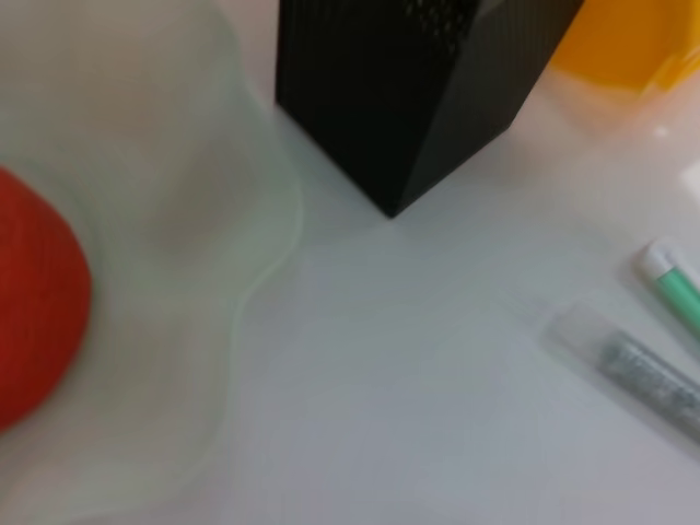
**Question:** Is point <54, 354> nearer to the camera than point <158, 160>, or the other way round?
**Answer:** point <54, 354>

**Question:** What's the distance from my viewpoint to point <455, 420>? Give it in centimetres. Digits only.
**Answer:** 22.9

**Question:** I need the actual distance from point <455, 420> to point <54, 354>, not the on-screen one. Give it in centimetres. Digits only.
**Answer:** 13.0

